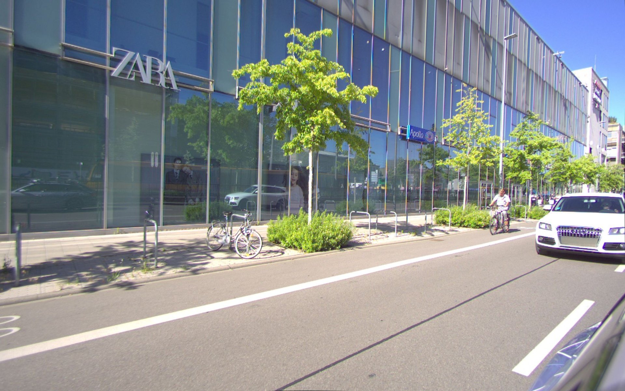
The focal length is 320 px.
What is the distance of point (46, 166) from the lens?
828 cm

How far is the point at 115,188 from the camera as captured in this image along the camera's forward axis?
10.3m

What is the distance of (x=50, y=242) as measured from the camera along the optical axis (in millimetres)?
7667

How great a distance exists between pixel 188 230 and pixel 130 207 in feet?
7.26

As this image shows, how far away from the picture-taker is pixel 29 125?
8174mm

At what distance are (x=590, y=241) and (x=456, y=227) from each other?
6.98 metres

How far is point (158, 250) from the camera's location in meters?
7.59

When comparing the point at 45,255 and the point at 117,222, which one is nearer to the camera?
the point at 45,255

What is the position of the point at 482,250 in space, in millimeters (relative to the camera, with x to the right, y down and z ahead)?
(4743, 1525, 8780)

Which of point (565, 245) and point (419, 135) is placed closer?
point (565, 245)

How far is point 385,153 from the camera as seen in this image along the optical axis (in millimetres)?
17489

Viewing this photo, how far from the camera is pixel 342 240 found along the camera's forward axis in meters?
8.88

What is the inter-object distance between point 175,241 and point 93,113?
416cm

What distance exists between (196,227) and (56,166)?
4.09 meters

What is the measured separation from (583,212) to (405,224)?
707 centimetres

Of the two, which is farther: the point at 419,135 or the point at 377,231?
the point at 419,135

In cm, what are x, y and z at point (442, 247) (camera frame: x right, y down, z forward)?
(383, 152, 923)

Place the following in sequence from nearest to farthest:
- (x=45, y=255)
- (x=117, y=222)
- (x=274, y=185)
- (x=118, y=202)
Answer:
1. (x=45, y=255)
2. (x=117, y=222)
3. (x=118, y=202)
4. (x=274, y=185)

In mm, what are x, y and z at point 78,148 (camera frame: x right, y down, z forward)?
(-6198, -1115, 8714)

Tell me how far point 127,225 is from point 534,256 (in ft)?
36.0

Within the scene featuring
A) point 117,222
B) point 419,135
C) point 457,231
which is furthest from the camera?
point 419,135

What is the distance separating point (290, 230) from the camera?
28.8 ft

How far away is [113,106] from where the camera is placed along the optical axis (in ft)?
31.4
